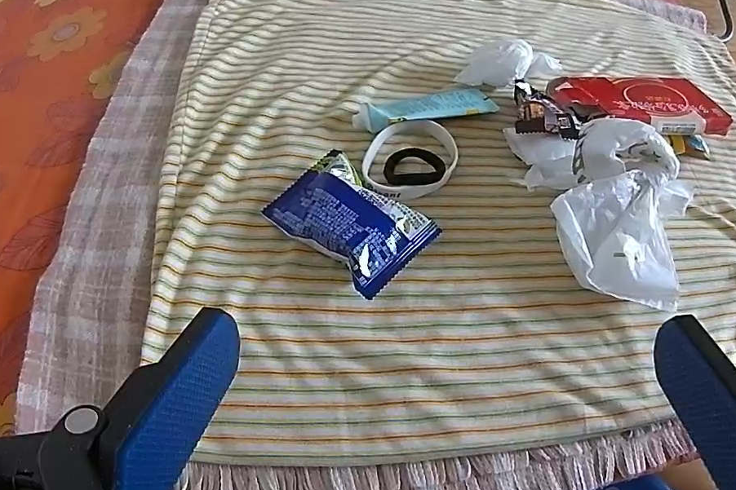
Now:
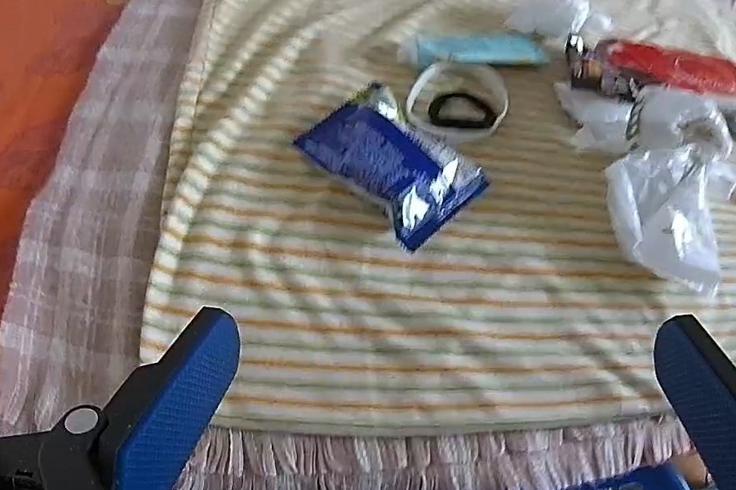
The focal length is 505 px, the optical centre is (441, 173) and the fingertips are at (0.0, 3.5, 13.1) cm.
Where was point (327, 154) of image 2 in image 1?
[291, 219]
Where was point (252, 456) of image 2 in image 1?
[240, 488]
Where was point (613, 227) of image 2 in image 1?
[565, 257]
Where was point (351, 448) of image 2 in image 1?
[327, 477]
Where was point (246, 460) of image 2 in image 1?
out of view
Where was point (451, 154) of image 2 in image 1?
[401, 209]
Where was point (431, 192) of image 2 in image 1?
[386, 244]
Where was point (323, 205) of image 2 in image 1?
[292, 265]
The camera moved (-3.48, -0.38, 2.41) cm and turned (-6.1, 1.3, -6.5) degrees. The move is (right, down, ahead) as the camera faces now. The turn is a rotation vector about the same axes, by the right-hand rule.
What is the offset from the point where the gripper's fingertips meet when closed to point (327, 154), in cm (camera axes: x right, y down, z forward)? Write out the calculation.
In image 1: (291, 219)
Lens distortion: too large to triangulate
Depth ≈ 26.1 cm
Right of the camera = (x - centre x) * depth / focal length = (327 - 441) * 26.1 / 505 = -5.9 cm
Down from the camera = (y - centre y) * depth / focal length = (154 - 173) * 26.1 / 505 = -1.0 cm
Offset = (right, down, depth) - fingertips = (-5.9, -1.0, 26.1) - (0.0, 3.5, 13.1) = (-5.9, -4.5, 13.0) cm
Is that point where the fingertips would close? no
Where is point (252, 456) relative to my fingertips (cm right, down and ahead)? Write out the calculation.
In image 1: (240, 488)
Lens distortion: too large to triangulate
Depth ≈ 18.1 cm
Right of the camera ≈ -8.1 cm
Down from the camera ≈ 12.2 cm
Offset = (right, down, depth) - fingertips = (-8.1, 12.2, 18.1) - (0.0, 3.5, 13.1) = (-8.1, 8.7, 5.0) cm
Is that point where the fingertips would close? no
